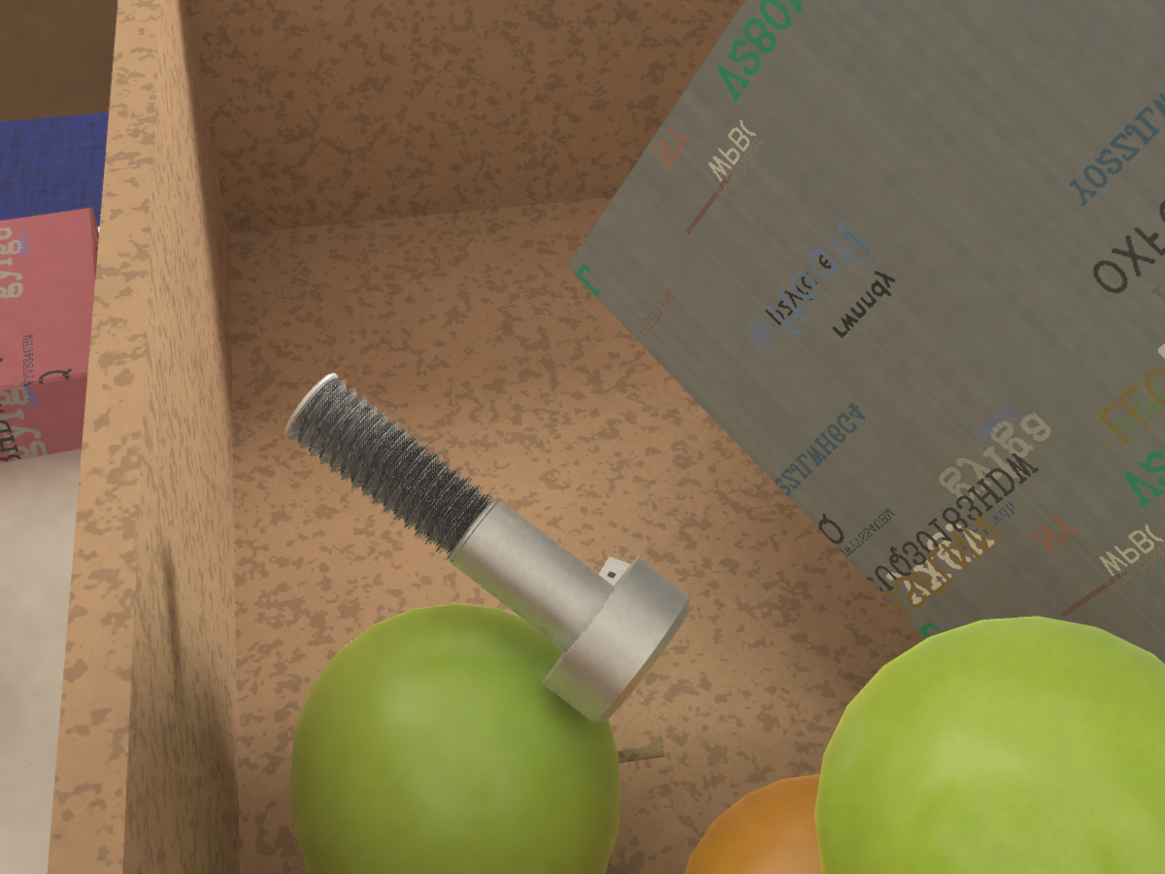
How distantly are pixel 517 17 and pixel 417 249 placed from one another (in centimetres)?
8.1

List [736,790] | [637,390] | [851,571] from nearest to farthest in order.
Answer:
[736,790] → [851,571] → [637,390]

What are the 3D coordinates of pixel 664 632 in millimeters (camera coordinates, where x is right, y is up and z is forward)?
(15, -36, 288)

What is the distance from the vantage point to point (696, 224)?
1.083ft

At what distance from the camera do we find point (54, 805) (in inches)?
8.96

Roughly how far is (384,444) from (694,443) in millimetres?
166

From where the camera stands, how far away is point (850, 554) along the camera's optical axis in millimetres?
346

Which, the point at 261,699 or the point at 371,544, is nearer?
the point at 261,699

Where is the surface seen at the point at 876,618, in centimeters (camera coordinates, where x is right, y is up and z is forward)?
(7.5, -4.6, 40.3)

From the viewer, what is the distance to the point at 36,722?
0.383 m

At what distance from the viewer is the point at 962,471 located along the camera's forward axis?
31.7cm

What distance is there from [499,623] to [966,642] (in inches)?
4.09

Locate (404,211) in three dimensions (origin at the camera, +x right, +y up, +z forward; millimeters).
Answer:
(-59, 75, 524)

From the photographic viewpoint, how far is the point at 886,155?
0.294m

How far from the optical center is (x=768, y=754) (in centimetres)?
37.4

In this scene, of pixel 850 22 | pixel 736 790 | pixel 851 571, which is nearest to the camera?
pixel 850 22

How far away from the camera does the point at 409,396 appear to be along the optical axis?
1.517ft

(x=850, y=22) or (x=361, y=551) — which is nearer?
(x=850, y=22)

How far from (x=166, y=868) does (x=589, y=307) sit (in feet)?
0.886

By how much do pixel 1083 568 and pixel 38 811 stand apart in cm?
23.9

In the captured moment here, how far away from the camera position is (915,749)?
23.1 cm

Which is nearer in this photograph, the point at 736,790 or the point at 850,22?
the point at 850,22

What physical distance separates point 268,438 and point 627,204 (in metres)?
0.157
